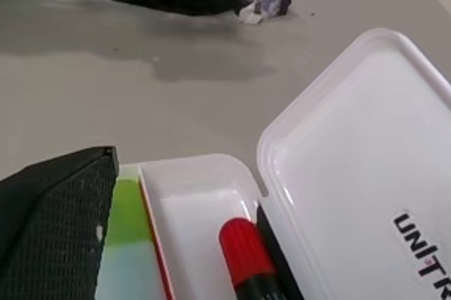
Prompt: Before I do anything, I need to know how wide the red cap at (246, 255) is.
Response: 0.015 m

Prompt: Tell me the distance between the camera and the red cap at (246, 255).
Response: 0.241 m

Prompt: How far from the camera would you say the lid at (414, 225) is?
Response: 0.224 m

